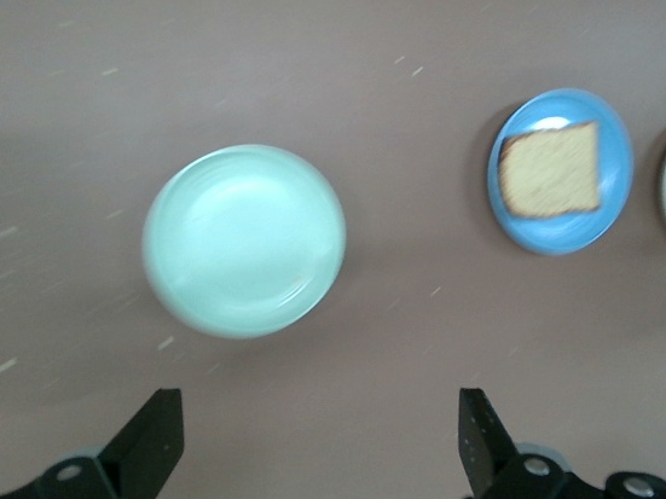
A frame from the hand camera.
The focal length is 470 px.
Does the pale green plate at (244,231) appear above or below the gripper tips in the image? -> Above.
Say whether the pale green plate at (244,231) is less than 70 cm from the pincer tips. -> Yes.
